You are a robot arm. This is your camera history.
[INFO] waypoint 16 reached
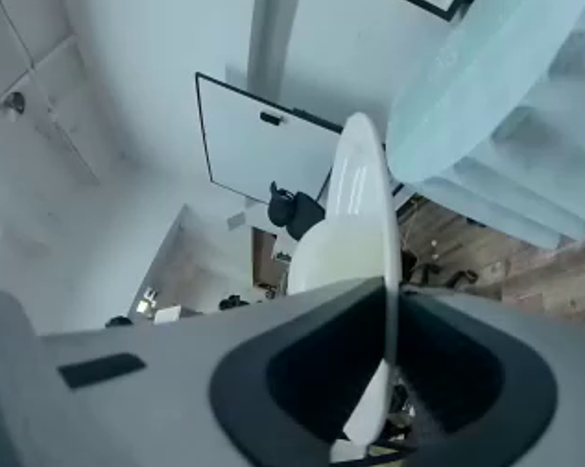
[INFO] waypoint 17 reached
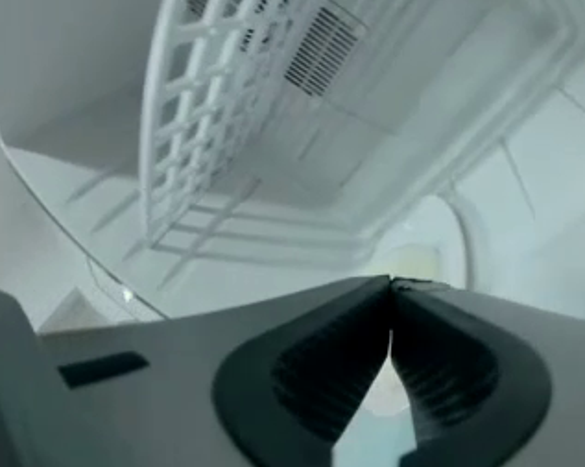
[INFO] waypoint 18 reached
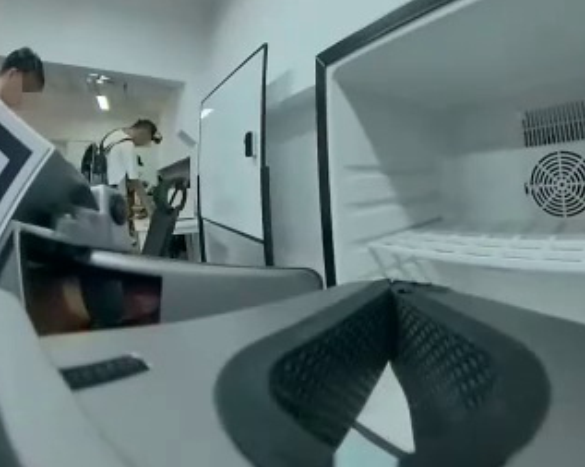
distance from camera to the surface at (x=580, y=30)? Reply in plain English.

That's 3.8 in.

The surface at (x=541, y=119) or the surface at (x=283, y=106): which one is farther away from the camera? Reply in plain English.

The surface at (x=283, y=106) is further away.

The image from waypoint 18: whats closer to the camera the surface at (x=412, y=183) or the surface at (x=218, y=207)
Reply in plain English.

The surface at (x=412, y=183) is closer.

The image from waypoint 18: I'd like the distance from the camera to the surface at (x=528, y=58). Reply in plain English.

Roughly 6.2 in from the viewpoint.

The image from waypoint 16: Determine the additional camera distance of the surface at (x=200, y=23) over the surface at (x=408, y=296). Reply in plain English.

45.9 in farther.

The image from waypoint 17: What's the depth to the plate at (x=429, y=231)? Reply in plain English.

Close to 9.0 in.

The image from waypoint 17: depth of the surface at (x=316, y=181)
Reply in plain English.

Depth: 13.7 in.

